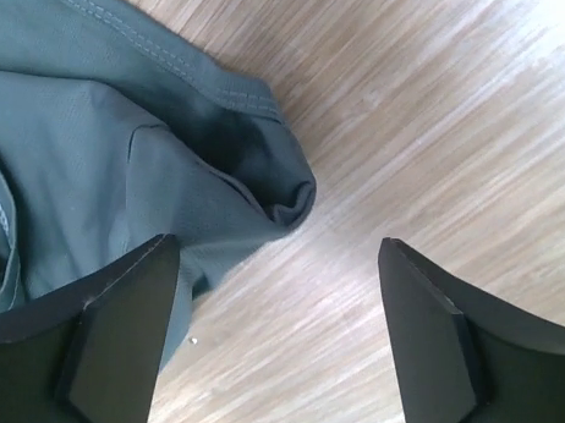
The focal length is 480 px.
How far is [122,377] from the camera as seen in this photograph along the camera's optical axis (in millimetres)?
98

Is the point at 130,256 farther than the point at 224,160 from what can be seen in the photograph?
No

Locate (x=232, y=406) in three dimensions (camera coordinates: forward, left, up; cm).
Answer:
(25.4, 2.6, -10.2)

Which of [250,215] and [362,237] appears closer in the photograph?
[250,215]

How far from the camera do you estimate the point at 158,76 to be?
179 millimetres

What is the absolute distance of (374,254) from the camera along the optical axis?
192 mm

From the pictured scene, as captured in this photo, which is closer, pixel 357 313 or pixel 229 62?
pixel 229 62

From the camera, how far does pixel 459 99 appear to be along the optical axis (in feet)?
0.52

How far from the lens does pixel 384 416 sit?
0.755ft

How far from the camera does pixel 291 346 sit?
22.5cm

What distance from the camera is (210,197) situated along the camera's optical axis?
16.1cm

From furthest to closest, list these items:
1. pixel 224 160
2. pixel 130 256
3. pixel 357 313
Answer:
1. pixel 357 313
2. pixel 224 160
3. pixel 130 256

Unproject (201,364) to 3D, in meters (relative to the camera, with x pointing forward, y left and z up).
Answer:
(0.246, 0.041, -0.077)

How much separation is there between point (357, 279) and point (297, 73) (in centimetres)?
8.7

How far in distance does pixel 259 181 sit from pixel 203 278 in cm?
5.1

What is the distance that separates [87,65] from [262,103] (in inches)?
2.88

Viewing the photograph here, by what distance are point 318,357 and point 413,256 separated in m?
0.12

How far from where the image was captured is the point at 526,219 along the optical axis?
0.559 feet

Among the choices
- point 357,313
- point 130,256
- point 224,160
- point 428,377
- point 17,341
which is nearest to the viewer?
point 17,341

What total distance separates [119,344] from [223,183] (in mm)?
76

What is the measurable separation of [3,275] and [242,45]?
0.16m

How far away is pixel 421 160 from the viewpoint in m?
0.17

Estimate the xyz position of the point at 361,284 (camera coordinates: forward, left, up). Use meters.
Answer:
(0.200, -0.033, -0.030)
